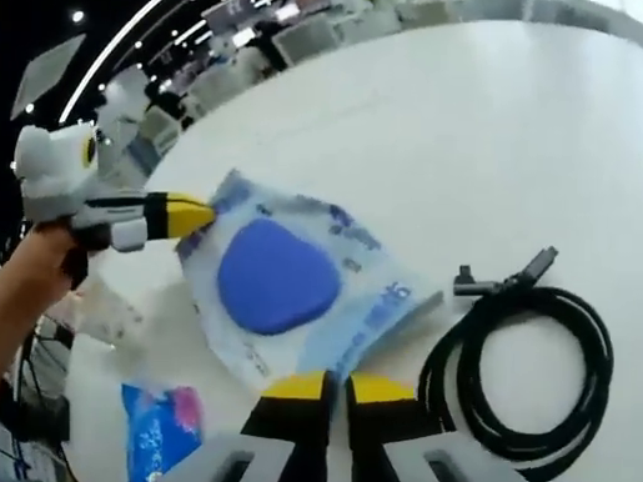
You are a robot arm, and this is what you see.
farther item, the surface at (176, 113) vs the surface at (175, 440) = surface at (176, 113)
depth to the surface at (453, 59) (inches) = 14
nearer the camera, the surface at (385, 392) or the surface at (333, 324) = surface at (385, 392)
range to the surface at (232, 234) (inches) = 9
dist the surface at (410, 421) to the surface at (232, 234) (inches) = 8
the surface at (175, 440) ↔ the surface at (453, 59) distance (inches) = 25
